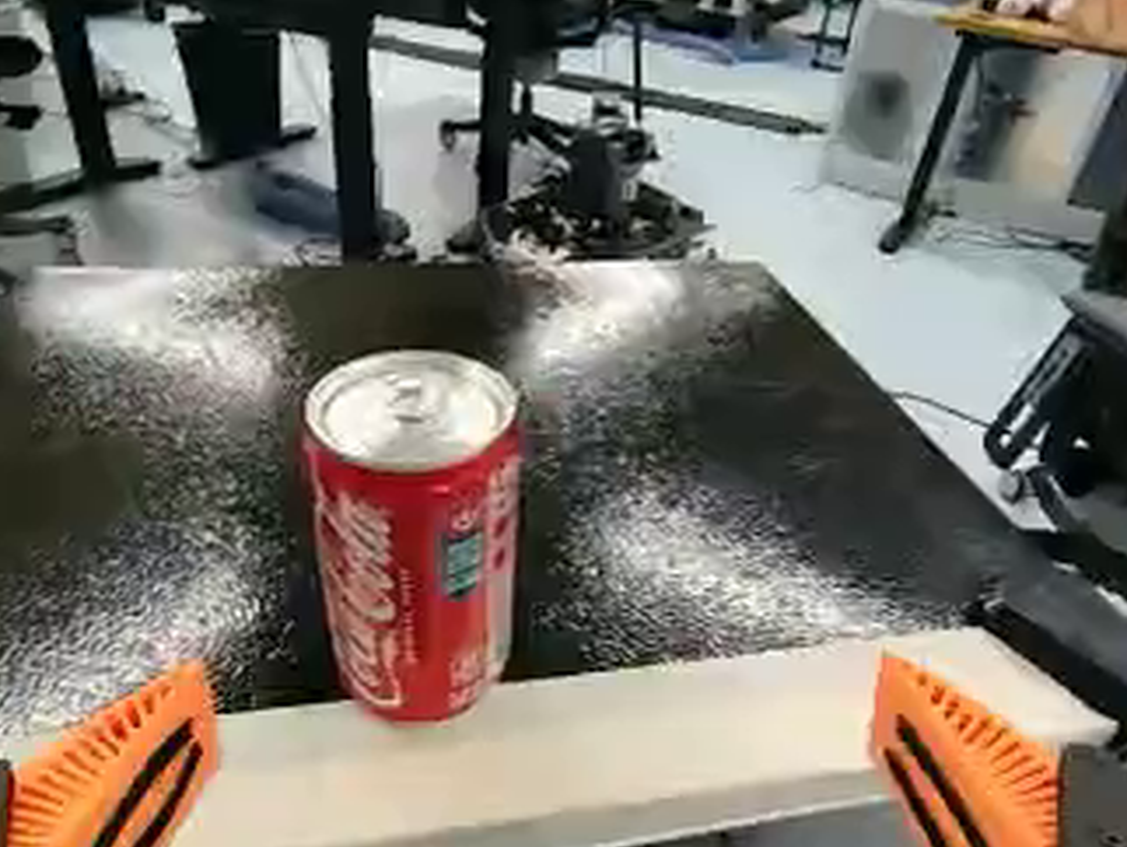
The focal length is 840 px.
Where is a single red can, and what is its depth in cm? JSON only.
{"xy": [411, 544], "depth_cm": 21.6}
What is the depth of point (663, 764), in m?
0.26
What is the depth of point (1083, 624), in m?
0.31
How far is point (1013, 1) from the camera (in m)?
2.54
